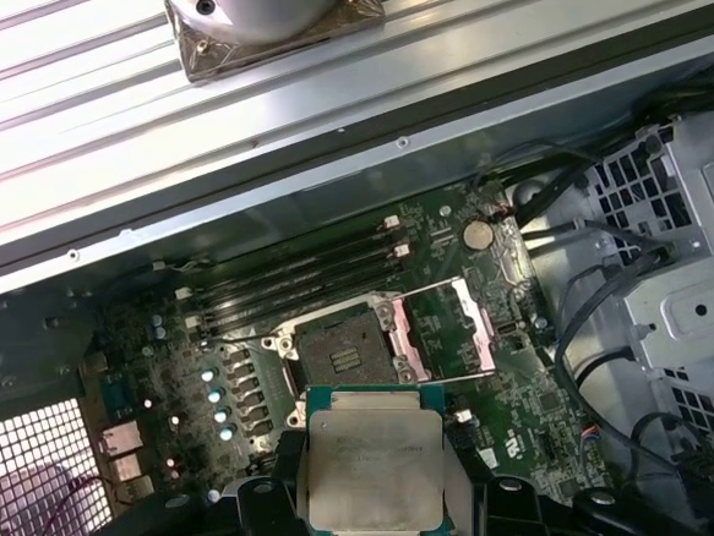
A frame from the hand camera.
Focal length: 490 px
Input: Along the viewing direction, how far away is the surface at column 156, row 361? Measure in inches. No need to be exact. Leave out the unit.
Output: 13
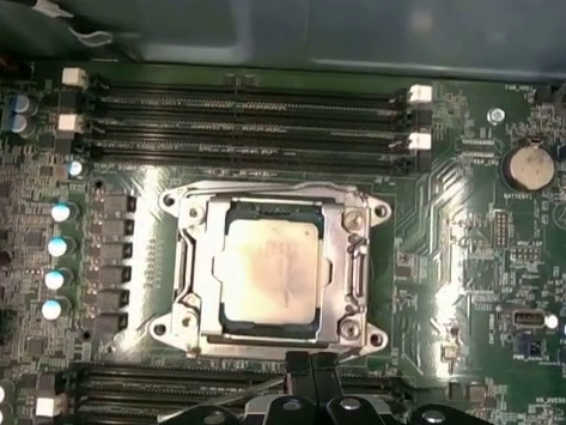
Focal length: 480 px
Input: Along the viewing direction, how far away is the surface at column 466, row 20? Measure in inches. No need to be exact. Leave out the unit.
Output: 6
